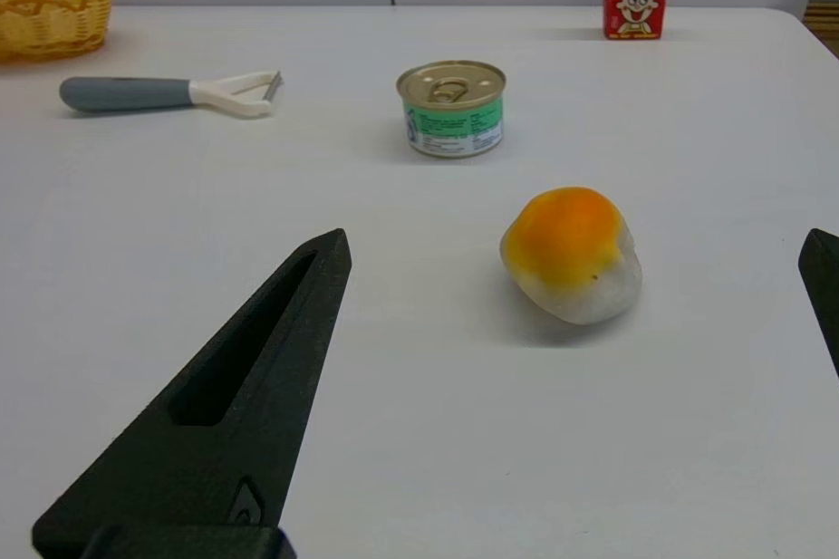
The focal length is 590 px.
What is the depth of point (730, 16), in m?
0.641
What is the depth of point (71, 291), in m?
0.345
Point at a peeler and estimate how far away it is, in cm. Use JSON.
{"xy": [92, 94], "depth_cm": 49.3}
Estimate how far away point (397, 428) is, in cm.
27.0
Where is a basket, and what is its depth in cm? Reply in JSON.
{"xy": [20, 14], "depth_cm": 55.5}
